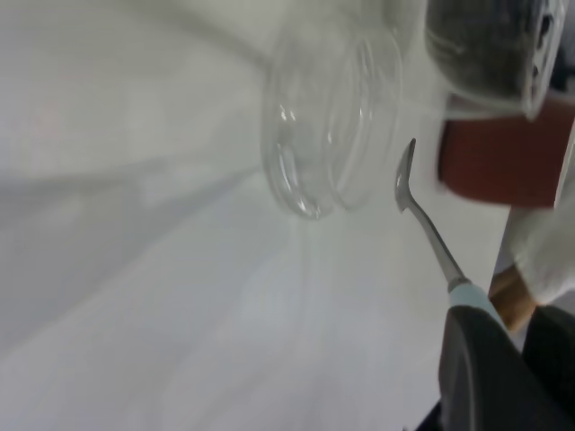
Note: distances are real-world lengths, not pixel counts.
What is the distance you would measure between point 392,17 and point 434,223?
9.00 inches

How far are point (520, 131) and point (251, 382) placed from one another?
27.1cm

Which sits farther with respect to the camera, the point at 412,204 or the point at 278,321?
the point at 412,204

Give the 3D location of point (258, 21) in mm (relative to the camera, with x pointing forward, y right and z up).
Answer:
(188, -12, 68)

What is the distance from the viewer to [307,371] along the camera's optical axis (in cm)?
30.2

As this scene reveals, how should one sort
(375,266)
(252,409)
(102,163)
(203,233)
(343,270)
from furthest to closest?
(375,266) → (343,270) → (252,409) → (203,233) → (102,163)

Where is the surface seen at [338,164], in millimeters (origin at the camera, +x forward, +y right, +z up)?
(272, 22, 28)

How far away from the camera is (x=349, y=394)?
37.8 cm

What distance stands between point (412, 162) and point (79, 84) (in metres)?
0.279

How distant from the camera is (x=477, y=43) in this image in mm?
232

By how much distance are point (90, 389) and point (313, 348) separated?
15.9 cm

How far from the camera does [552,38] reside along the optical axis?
0.275 metres

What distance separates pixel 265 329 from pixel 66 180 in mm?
132

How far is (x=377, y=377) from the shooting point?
1.411 ft

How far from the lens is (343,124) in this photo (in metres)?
0.266

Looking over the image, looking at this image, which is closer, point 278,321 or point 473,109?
point 278,321

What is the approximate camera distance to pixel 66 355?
148 millimetres

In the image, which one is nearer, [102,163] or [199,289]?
[102,163]

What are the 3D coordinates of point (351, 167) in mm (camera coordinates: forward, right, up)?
(289, 30, 29)

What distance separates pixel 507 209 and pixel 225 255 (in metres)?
0.779

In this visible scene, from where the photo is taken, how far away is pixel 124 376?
17.1cm

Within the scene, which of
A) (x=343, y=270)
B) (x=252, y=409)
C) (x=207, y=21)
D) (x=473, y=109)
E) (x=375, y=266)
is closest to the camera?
(x=207, y=21)

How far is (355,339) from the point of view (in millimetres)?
361
